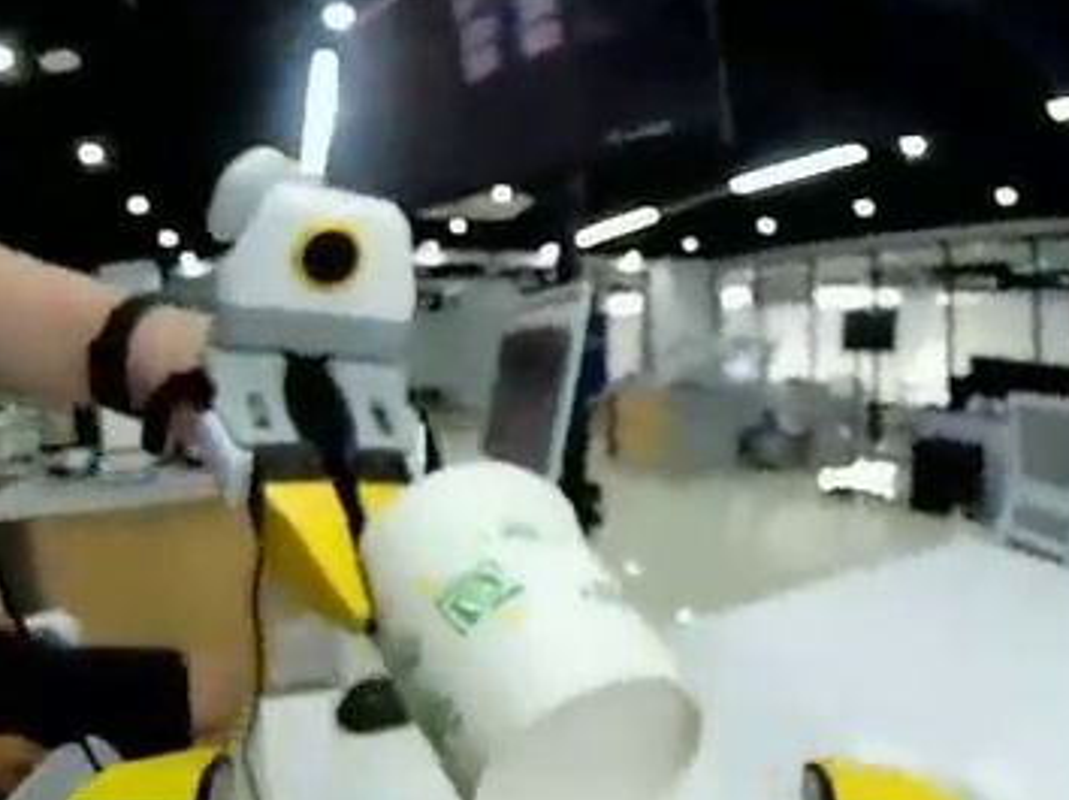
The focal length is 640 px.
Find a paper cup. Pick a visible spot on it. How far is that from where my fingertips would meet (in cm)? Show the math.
Where the fingertips would meet: at (563, 745), depth: about 12.8 cm
Paper cup: at (554, 707), depth: about 11.6 cm
Forward = object depth - fingertip depth = 11.6 - 12.8 = -1.2 cm
Right of the fingertips: about -0.3 cm
Down from the fingertips: about -1.3 cm
Straight-line distance = sqrt(forward^2 + right^2 + down^2) = sqrt((-1.2)^2 + (-0.3)^2 + (-1.3)^2) = 1.8 cm
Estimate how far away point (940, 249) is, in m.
4.583
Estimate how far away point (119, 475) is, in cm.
189.4
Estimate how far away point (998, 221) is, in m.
4.112
